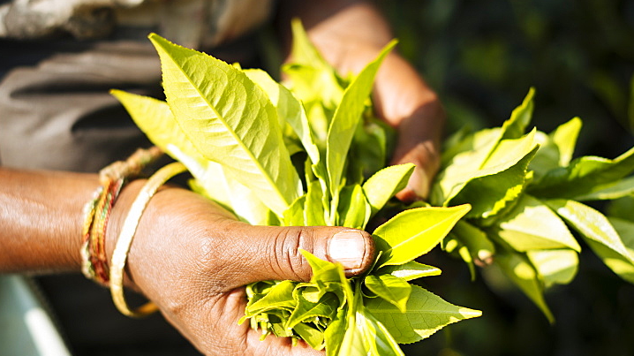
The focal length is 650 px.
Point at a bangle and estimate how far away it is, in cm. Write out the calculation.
Position in the image: (130, 234)
Edge pixels: (116, 306), (163, 167)
Size in the image = √((163 − 116)² + (306 − 167)²) = 147 px
Physical size ≈ 8.1 cm
Depth = focal length × physical size / size in the image = 650 × 8.1 / 147 = 35.8 cm
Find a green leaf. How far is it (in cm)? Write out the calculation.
Position in the image: (229, 123)
Edge pixels: (154, 34), (292, 200)
Size in the image = √((292 − 154)² + (200 − 34)²) = 216 px
Physical size ≈ 10.5 cm
Depth = focal length × physical size / size in the image = 650 × 10.5 / 216 = 31.6 cm
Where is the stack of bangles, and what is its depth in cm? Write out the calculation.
Position in the image: (129, 227)
Edge pixels: (115, 305), (139, 149)
Size in the image = √((139 − 115)² + (305 − 149)²) = 158 px
Physical size ≈ 8.8 cm
Depth = focal length × physical size / size in the image = 650 × 8.8 / 158 = 36.2 cm
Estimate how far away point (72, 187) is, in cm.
37.8
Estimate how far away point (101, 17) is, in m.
0.420
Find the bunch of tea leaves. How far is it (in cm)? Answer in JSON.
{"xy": [560, 210], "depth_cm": 36.6}
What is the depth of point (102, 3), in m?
0.409
